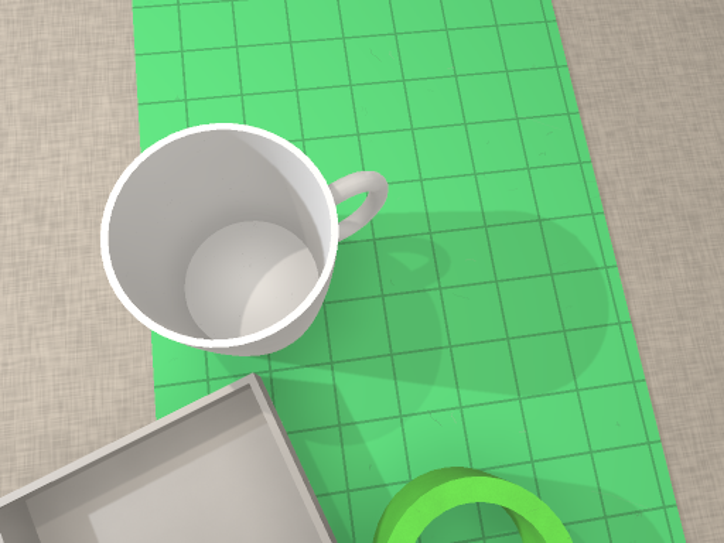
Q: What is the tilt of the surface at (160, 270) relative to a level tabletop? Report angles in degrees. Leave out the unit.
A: 86
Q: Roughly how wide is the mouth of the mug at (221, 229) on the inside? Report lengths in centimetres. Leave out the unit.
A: 9.2
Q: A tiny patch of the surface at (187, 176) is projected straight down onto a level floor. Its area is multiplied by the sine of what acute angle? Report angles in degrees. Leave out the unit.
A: 2
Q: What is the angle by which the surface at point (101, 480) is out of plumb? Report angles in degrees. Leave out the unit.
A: 90
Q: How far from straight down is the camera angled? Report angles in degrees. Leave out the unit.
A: 14
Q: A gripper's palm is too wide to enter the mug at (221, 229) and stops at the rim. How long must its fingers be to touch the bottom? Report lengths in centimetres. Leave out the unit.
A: 10.7
